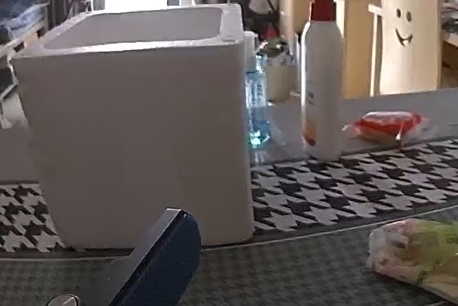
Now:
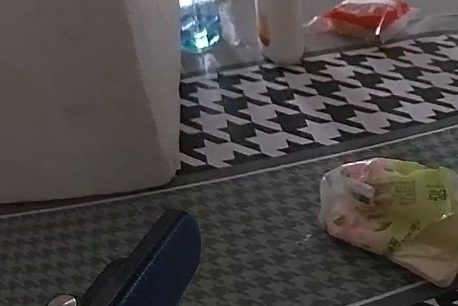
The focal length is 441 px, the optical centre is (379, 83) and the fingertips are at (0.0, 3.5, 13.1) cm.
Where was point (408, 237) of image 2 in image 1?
[434, 269]
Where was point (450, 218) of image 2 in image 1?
out of view
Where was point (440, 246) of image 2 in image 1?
[456, 275]
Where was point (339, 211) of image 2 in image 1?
[383, 256]
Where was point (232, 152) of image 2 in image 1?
[295, 221]
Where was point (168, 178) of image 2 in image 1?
[247, 237]
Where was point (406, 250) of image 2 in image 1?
[432, 278]
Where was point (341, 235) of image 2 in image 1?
[384, 271]
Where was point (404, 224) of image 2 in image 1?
[430, 261]
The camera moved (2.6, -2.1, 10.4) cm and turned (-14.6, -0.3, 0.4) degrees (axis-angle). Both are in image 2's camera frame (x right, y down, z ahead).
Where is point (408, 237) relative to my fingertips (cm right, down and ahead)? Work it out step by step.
Same point in image 1: (434, 269)
Lens distortion: too large to triangulate
Estimated depth ≈ 19.9 cm
Right of the camera ≈ 1.4 cm
Down from the camera ≈ 7.2 cm
Offset = (right, down, depth) − fingertips = (1.4, 7.2, 19.9) − (0.0, 3.5, 13.1) = (1.4, 3.7, 6.8) cm
Would closing now pinch that exact spot? no
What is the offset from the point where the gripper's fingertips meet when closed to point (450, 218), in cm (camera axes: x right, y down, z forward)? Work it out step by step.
Same point in image 1: out of view, so can't triangulate
Estimated depth ≈ 19.5 cm
Right of the camera ≈ 3.3 cm
Down from the camera ≈ 6.2 cm
Offset = (right, down, depth) − fingertips = (3.3, 6.2, 19.5) − (0.0, 3.5, 13.1) = (3.3, 2.7, 6.4) cm
Would closing now pinch that exact spot? no
